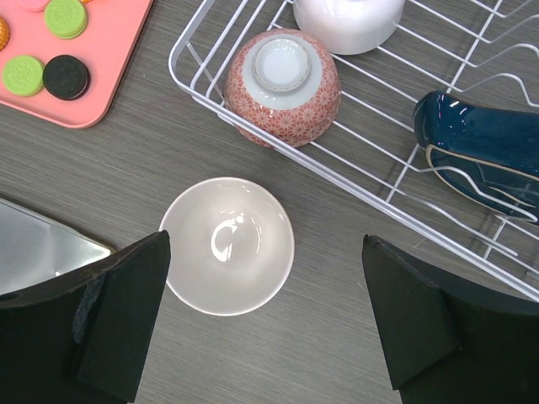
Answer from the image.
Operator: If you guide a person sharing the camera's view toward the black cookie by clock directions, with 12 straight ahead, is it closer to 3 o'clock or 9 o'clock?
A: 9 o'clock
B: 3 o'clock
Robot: A: 9 o'clock
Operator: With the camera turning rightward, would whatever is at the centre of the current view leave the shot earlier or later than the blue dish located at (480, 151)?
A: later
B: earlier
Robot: B: earlier
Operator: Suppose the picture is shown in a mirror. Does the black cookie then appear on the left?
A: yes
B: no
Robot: B: no
